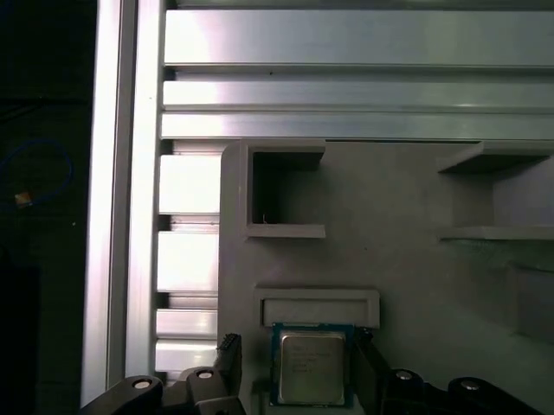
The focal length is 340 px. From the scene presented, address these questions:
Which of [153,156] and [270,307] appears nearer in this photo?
[270,307]

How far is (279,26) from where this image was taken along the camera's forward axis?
18.4 cm

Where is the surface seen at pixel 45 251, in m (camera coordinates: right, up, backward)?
(-0.710, -0.120, -1.046)

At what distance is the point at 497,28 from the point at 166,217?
203 mm

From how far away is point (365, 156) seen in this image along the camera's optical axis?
17.2 cm

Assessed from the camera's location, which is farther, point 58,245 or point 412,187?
point 58,245

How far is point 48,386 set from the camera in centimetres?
102.3

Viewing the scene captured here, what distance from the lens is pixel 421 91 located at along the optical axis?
18.1cm

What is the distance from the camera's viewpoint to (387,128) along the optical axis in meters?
0.179

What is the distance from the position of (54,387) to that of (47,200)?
57.1 centimetres

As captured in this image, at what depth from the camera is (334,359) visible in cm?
15.2

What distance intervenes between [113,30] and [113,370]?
0.595ft

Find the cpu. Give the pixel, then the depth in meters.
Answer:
[309,370], 0.152 meters

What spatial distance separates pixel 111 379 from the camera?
0.176m

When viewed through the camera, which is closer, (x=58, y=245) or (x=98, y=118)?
(x=98, y=118)

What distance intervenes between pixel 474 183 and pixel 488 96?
51 mm

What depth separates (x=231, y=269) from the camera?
0.170 metres

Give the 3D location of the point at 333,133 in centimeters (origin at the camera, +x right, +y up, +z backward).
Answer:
(3.0, 4.1, -17.9)
